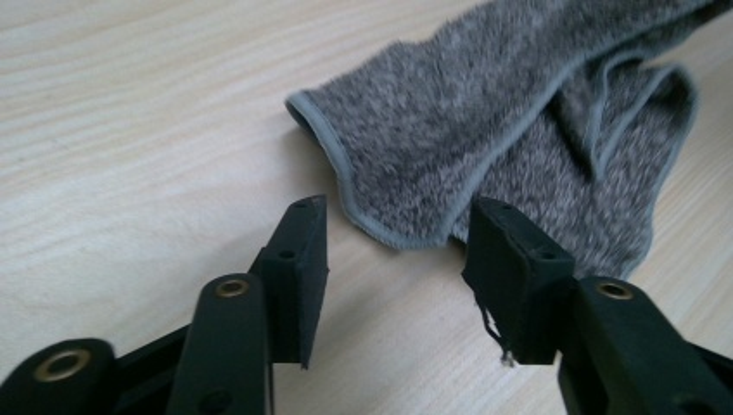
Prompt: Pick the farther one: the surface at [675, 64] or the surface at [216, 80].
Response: The surface at [675, 64] is farther.

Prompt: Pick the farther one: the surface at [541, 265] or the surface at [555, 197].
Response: The surface at [555, 197] is farther.

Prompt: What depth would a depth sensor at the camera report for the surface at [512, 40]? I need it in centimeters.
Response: That's 20.5 cm.

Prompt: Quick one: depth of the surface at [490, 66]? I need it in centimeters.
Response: It's 19.5 cm away.

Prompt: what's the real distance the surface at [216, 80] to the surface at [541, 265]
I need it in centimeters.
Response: The distance is about 14.8 cm.

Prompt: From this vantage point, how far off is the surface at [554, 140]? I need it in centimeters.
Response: It's roughly 18.8 cm from the lens.

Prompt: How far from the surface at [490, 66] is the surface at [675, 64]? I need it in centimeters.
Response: It's about 10.3 cm.

